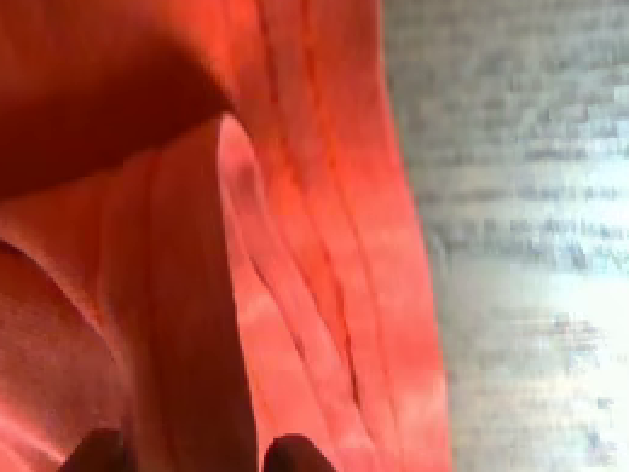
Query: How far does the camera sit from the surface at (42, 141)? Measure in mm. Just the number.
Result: 108
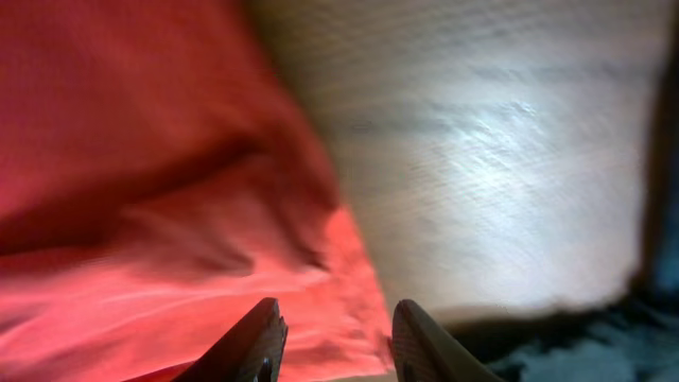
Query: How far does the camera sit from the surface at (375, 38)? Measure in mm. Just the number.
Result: 77
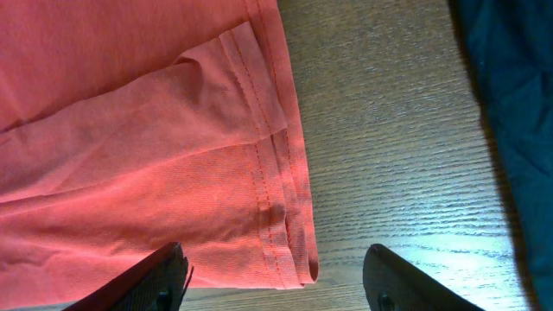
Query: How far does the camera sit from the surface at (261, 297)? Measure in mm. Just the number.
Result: 171
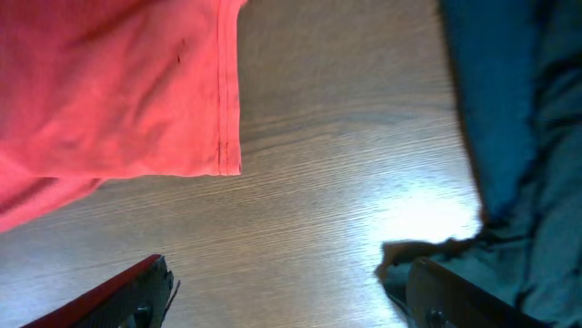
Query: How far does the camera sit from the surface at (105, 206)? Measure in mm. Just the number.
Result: 245
